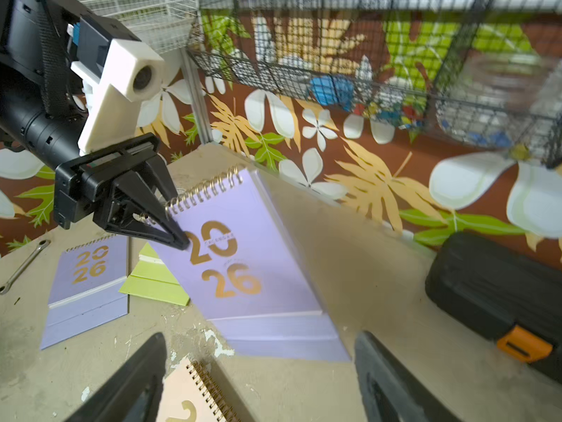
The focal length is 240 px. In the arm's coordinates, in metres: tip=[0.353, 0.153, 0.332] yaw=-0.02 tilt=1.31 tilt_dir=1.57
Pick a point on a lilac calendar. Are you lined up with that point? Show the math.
Lilac calendar: at (244, 269)
Going straight down, the gripper lands: below the picture
Gap right in the picture ≈ -0.023 m
Gap up in the picture ≈ 0.106 m
Picture right, in the arm's axes = (cos(yaw), sin(yaw)) = (cos(-0.02), sin(-0.02)) = (1.000, -0.020)
Picture up, in the arm's axes = (-sin(yaw), cos(yaw)) = (0.020, 1.000)
Move = gap right × picture right + gap up × picture up = -0.023 × (1.000, -0.020) + 0.106 × (0.020, 1.000) = (-0.021, 0.106) m
Target = tip + move = (0.353, 0.153) + (-0.021, 0.106) = (0.332, 0.259) m
Distance to move = √((-0.021)² + 0.106²) = 0.108 m
Lined up (within 0.02 m)? 0.108 ≥ 0.02, so no
